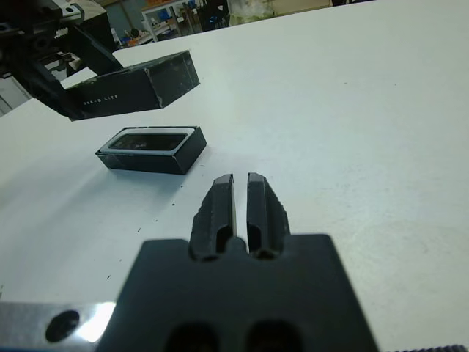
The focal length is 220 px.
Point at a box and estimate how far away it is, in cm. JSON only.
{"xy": [152, 149], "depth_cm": 20.4}
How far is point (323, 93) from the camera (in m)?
0.25
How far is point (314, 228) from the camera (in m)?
0.14
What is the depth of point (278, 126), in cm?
22.3
